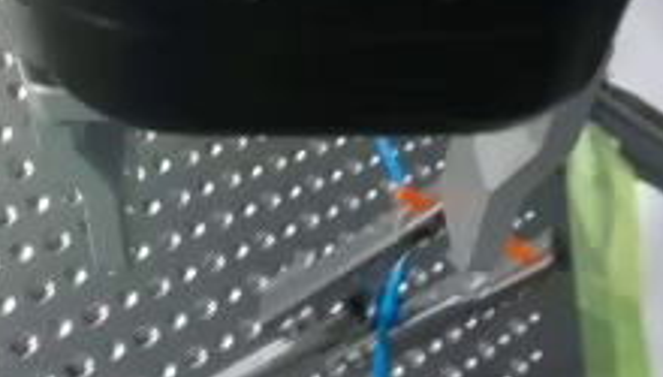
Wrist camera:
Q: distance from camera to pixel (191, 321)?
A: Pixel (191, 321) sits about 32.3 centimetres away.
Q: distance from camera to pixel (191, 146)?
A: Pixel (191, 146) sits about 36.0 centimetres away.
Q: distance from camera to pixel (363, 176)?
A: Pixel (363, 176) sits about 41.6 centimetres away.
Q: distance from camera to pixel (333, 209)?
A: Pixel (333, 209) sits about 39.6 centimetres away.
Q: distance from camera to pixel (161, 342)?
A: Pixel (161, 342) sits about 31.1 centimetres away.
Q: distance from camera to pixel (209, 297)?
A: Pixel (209, 297) sits about 33.3 centimetres away.
